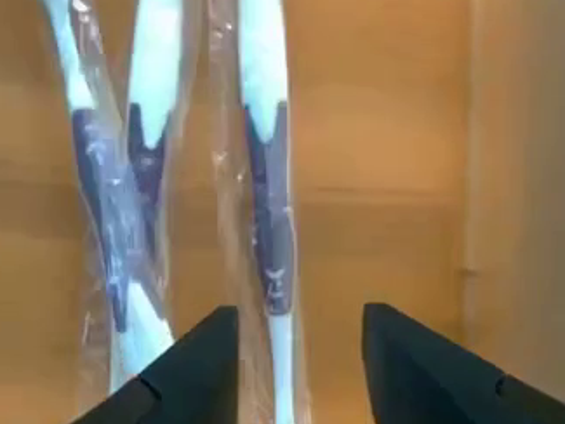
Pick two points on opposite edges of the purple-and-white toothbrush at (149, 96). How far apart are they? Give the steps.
Actual size ≈ 1.3 cm
Opposite edges: (129, 95), (176, 98)
Size in pixels = √((176 - 129)² + (98 - 95)²) = 47 px
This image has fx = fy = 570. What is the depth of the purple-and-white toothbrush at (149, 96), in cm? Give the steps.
Depth = focal length · actual size / size in pixels = 570 · 1.3 / 47 = 15.8 cm
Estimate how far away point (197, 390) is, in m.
0.071
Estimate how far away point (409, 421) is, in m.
0.082
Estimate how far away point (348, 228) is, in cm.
17.3
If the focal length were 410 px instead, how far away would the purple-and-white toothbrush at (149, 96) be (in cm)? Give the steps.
Depth = focal length · actual size / size in pixels = 410 · 1.3 / 47 = 11.3 cm
